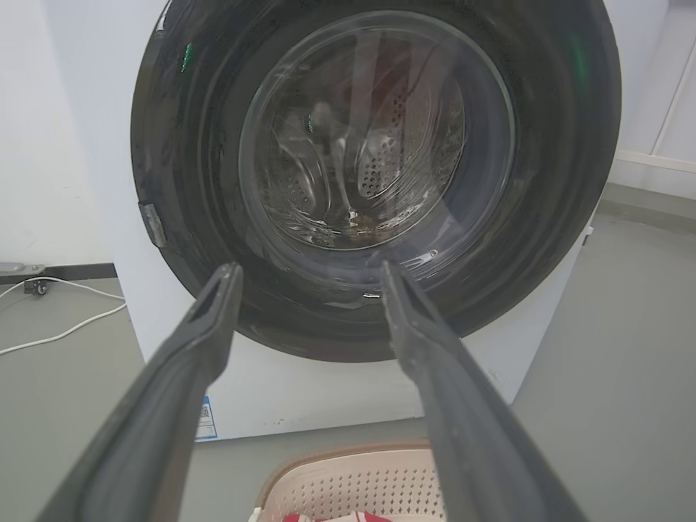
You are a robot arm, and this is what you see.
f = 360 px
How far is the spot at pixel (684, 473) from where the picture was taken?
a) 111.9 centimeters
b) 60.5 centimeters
b

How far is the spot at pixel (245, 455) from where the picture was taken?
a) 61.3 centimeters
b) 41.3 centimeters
a

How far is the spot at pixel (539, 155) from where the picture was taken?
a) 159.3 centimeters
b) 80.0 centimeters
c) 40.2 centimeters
c

